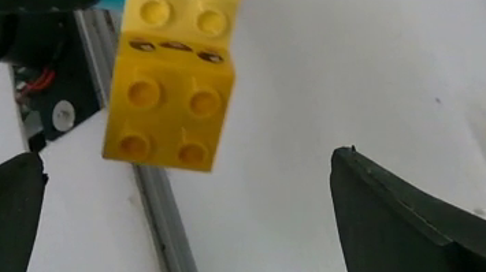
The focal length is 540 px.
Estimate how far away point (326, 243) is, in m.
0.36
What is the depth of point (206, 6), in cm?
15.0
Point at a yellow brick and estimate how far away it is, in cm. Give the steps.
Location: (170, 85)
Edge pixels: (159, 164), (179, 42)
Span in the image = √((179 - 159)² + (164 - 42)²) = 124 px
True span ≈ 3.4 cm
Depth = focal length · true span / span in the image = 540 · 3.4 / 124 = 14.8 cm
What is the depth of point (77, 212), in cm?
50.2
